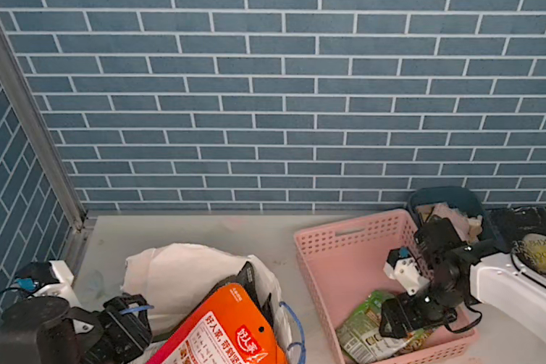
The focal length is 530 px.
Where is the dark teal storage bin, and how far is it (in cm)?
(460, 196), 120.3 cm
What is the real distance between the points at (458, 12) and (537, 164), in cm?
41.5
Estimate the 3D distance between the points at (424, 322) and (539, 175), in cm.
54.9
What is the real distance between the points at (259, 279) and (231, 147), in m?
0.41
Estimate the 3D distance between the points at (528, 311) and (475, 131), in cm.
59.0
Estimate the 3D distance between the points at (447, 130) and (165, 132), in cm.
58.4
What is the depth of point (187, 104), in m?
1.05
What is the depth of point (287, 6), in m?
0.91
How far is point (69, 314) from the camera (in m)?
0.49
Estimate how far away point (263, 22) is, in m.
0.93
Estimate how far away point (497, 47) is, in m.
0.97
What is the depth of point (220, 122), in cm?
108.5
